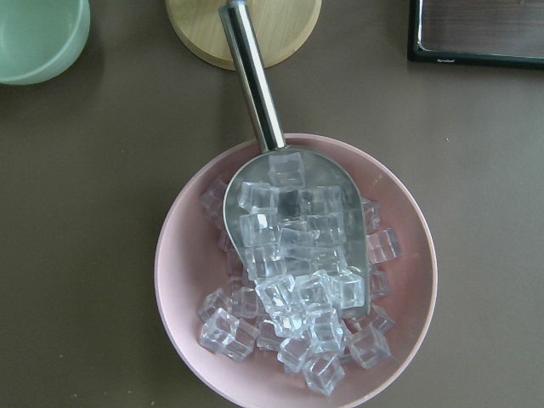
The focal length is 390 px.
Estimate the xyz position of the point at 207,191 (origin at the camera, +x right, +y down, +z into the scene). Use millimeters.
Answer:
(-51, -9, 305)

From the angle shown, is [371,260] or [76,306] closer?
[371,260]

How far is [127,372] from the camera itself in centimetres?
37.2

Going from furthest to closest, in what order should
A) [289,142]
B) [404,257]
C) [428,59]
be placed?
[428,59] > [404,257] > [289,142]

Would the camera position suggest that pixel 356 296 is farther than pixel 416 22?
No

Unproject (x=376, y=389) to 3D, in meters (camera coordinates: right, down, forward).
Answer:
(0.072, 0.130, 0.274)

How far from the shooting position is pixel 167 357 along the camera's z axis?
372mm

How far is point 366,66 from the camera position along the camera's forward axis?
0.380 meters

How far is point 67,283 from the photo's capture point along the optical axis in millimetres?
376

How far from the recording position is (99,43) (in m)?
0.384

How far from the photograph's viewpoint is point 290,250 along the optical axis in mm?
286

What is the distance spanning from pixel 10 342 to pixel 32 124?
8.32 inches

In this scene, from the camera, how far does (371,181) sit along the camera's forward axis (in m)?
0.302

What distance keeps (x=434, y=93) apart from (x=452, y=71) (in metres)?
0.027

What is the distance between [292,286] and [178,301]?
0.088 meters

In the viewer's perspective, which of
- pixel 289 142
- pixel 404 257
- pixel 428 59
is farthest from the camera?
pixel 428 59

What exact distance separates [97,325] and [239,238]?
18.9cm

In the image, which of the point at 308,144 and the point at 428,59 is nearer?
the point at 308,144

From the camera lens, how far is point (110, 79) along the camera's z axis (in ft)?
1.256

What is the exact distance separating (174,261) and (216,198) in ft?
0.188

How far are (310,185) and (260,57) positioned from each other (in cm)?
9.5

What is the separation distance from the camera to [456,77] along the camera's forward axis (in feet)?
1.241

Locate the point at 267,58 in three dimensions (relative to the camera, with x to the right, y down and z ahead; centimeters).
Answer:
(-0.5, -13.7, 37.2)
